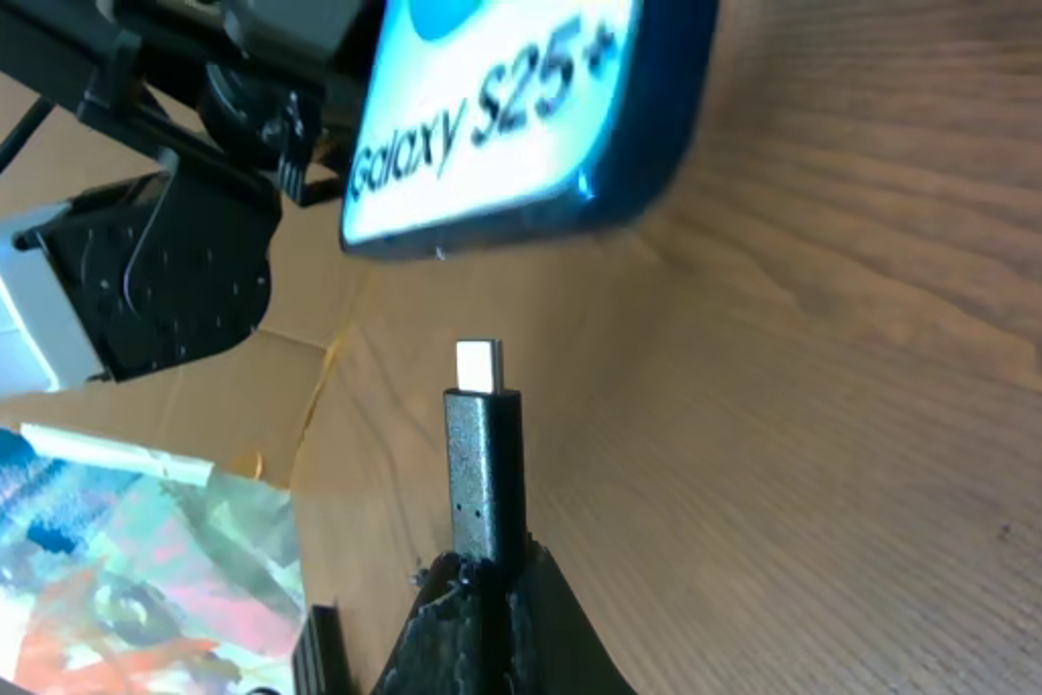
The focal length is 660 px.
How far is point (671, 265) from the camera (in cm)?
31.3
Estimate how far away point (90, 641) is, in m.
0.92
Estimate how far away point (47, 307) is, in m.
0.21
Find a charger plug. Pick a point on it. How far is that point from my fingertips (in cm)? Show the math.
Where the fingertips would meet: at (474, 605), depth ~ 9.5 cm
Charger plug: at (482, 466), depth ~ 8.8 cm
Ahead = object depth - fingertip depth = 8.8 - 9.5 = -0.7 cm
Right of the fingertips ~ 0.1 cm
Down from the fingertips ~ -2.1 cm
Distance = sqrt(ahead**2 + right**2 + down**2) = sqrt((-0.7)**2 + 0.1**2 + (-2.1)**2) = 2.2 cm
